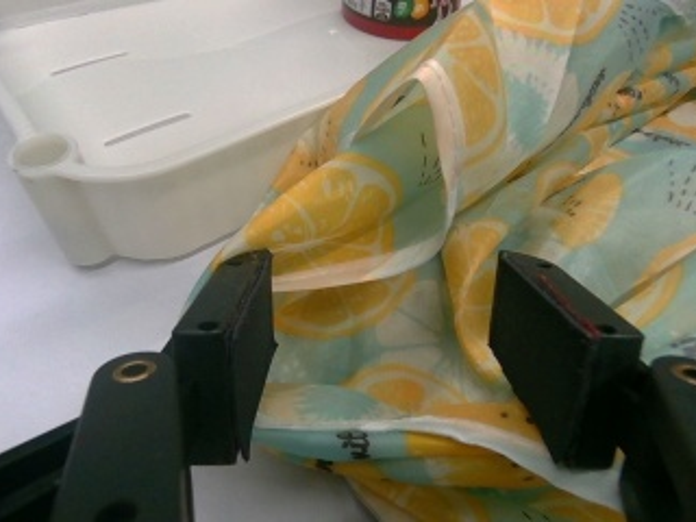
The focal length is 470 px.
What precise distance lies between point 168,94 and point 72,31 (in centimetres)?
8.1

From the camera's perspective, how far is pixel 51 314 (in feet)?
0.42

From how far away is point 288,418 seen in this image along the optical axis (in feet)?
0.25

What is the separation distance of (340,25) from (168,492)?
0.859 feet

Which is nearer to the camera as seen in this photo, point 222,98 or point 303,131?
point 303,131

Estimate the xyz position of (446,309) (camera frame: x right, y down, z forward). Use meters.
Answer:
(0.025, 0.012, 0.119)

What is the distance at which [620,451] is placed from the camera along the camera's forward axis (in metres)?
0.07

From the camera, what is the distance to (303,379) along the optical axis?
0.338 ft

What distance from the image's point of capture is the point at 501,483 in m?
0.07

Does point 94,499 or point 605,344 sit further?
point 605,344

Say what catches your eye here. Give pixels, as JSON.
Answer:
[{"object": "bag", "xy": [442, 270]}]

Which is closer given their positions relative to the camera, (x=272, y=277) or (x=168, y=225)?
(x=272, y=277)

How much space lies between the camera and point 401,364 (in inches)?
4.58

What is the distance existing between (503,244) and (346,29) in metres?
0.19

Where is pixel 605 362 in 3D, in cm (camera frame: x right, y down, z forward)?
(3.5, 1.4, 6.4)

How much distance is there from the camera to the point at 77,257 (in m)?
0.13

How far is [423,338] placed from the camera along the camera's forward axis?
0.12m
